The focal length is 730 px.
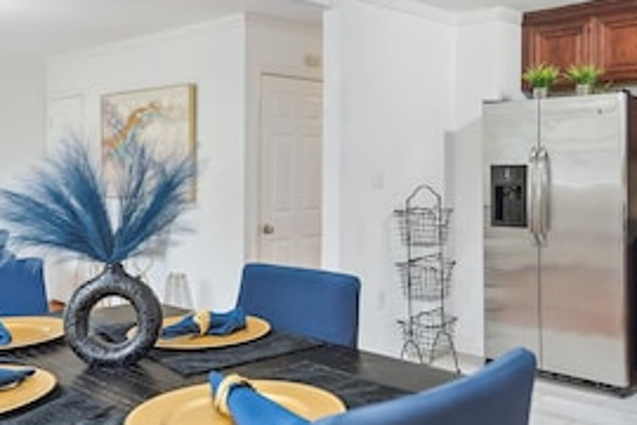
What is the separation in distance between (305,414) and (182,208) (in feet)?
2.46

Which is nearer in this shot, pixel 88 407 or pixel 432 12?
pixel 88 407

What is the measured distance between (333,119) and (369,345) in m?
1.36

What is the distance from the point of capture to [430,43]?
15.1 feet

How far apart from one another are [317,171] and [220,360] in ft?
12.2

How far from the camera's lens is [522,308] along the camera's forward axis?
4289mm

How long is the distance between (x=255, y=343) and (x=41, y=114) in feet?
19.0

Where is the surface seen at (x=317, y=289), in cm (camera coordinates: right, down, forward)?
(0, 23, 221)

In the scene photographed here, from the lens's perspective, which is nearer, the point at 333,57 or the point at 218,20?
the point at 333,57

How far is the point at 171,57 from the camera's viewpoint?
5.44 metres

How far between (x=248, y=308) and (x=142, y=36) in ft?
12.6

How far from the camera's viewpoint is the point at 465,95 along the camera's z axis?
15.6ft

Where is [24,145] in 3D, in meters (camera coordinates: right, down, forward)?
(-2.79, -0.65, 6.83)

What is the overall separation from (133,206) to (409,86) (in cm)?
302

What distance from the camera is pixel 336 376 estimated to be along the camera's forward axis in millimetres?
1590

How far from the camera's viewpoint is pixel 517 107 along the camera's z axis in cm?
423

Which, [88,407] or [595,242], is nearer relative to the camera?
[88,407]

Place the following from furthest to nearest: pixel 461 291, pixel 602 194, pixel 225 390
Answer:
pixel 461 291
pixel 602 194
pixel 225 390

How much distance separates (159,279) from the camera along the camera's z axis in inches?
218

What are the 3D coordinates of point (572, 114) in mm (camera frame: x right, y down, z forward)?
(1403, -550, 3999)

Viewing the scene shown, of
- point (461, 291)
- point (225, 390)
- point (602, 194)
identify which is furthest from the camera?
point (461, 291)

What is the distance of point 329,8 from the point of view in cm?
399

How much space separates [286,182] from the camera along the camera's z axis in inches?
203
